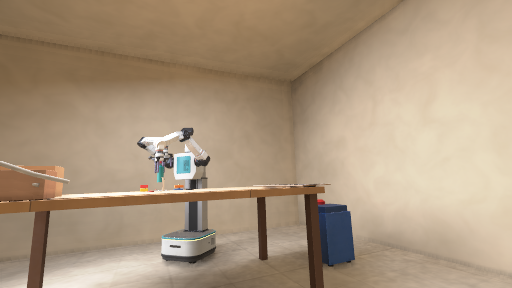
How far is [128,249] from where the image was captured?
3057mm

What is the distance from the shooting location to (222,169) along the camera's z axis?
3976mm

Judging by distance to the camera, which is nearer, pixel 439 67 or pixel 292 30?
pixel 439 67

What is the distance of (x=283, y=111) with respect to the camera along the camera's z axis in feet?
15.338

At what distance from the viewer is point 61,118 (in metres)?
3.175

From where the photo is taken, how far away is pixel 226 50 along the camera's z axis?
142.08 inches

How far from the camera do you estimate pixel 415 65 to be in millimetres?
2567

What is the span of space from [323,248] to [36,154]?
142.52 inches

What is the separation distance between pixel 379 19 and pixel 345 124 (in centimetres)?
139.6

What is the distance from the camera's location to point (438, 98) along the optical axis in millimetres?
2350

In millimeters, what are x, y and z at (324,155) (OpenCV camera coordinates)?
(1114, 187, 3846)

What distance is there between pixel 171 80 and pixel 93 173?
5.850 ft

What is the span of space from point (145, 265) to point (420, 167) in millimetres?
3026

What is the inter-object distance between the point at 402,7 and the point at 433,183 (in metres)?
2.002

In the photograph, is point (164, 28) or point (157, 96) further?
point (157, 96)

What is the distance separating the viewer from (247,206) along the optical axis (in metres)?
4.052

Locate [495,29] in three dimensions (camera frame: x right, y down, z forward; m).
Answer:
(2.002, -0.957, 1.976)

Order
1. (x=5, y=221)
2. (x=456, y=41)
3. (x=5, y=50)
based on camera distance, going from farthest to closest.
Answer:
(x=5, y=50), (x=5, y=221), (x=456, y=41)

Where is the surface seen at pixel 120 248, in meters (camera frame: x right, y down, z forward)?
(-1.789, 1.380, 3.122)

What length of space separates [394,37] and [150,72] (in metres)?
3.448

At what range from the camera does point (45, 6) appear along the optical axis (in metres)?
2.617

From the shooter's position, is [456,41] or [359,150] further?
[359,150]

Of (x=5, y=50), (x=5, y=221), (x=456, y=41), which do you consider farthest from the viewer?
(x=5, y=50)
